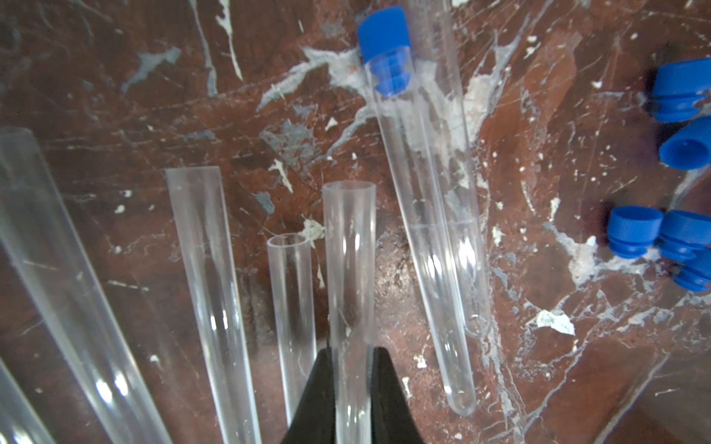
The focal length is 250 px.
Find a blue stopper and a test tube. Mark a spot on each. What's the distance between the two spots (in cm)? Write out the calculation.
Blue stopper: pixel (635, 222), depth: about 10.5 cm
Test tube: pixel (287, 247), depth: about 9.8 cm
Difference in the image plane: about 14.5 cm
Depth difference = 10.5 - 9.8 = 0.7 cm
Total distance = sqrt(difference in the image plane^2 + depth difference^2) = sqrt(14.5^2 + 0.7^2) = 14.5 cm
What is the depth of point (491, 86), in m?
0.096
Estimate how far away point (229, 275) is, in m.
0.098
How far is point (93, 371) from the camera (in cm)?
9.9
